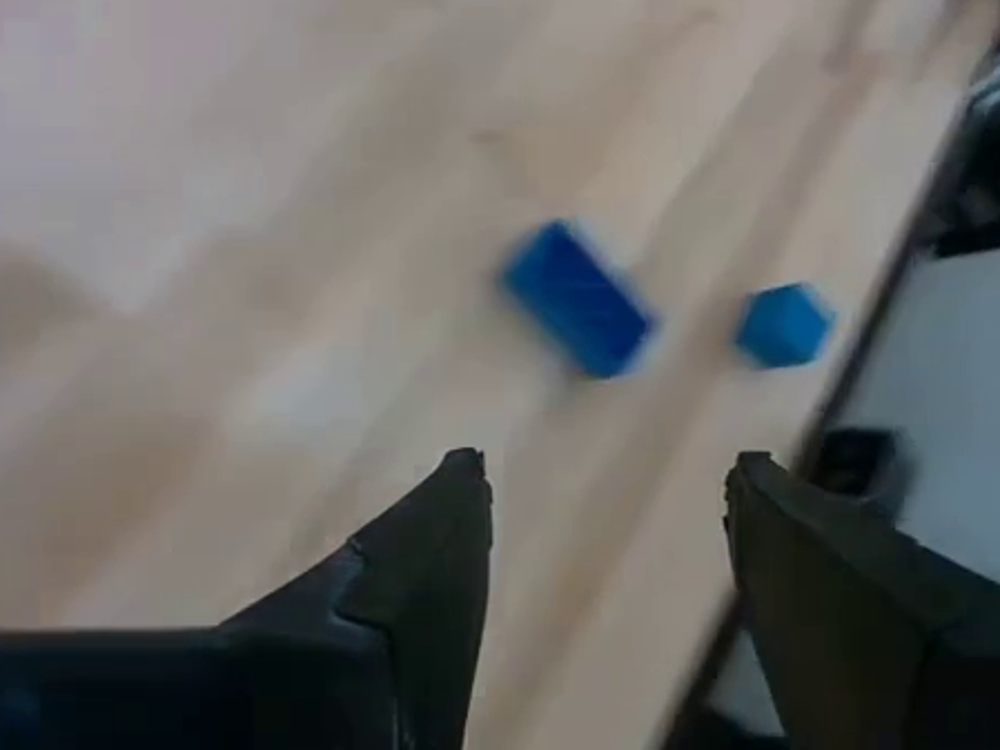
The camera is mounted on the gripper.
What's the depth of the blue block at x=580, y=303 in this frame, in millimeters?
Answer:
Somewhere near 300 millimeters.
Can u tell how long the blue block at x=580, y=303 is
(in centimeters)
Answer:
I'd put the blue block at x=580, y=303 at 6.8 centimeters.
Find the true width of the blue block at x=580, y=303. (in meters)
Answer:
Maybe 0.037 meters.
